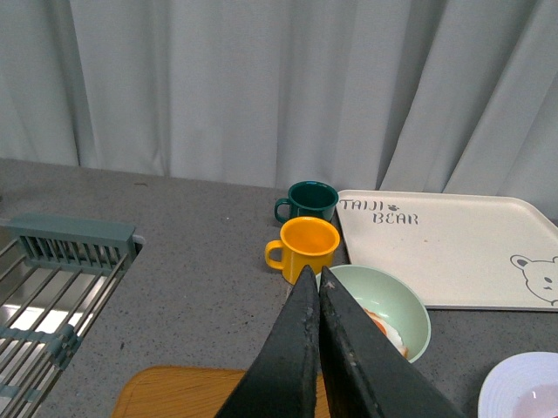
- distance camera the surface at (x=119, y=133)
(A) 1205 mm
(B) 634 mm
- (B)
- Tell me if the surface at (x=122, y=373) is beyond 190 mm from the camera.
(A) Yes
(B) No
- (A)
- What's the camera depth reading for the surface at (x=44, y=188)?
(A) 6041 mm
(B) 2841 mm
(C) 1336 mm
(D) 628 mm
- (D)
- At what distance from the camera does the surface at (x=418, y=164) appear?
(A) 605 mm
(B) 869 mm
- (A)
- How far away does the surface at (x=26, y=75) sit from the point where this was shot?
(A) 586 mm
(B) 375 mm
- (A)
